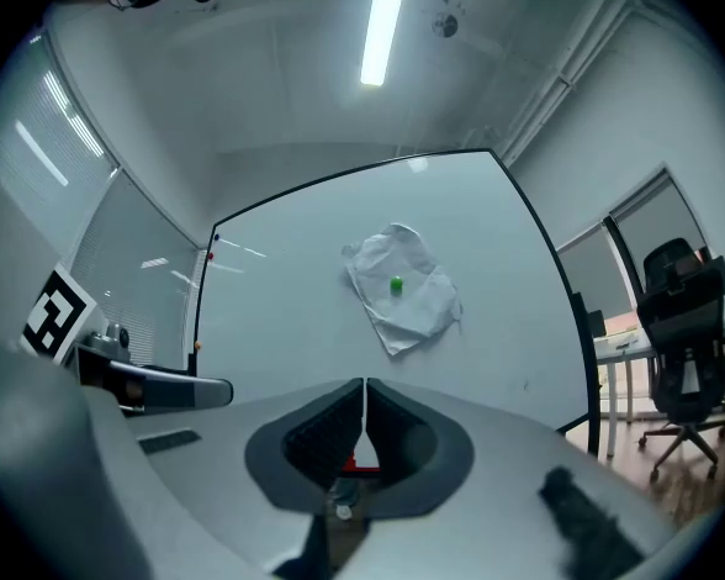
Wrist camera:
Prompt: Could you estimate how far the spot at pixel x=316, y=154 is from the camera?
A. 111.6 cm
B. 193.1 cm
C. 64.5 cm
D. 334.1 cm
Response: B. 193.1 cm

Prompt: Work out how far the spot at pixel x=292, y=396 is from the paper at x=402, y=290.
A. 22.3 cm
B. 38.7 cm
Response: B. 38.7 cm

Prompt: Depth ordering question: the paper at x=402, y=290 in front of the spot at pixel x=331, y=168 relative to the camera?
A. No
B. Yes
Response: B. Yes

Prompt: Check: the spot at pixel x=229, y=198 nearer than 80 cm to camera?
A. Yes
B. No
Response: B. No

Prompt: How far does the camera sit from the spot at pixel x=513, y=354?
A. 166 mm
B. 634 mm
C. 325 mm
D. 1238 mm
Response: C. 325 mm

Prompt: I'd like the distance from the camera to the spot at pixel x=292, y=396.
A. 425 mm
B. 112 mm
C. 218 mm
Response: A. 425 mm

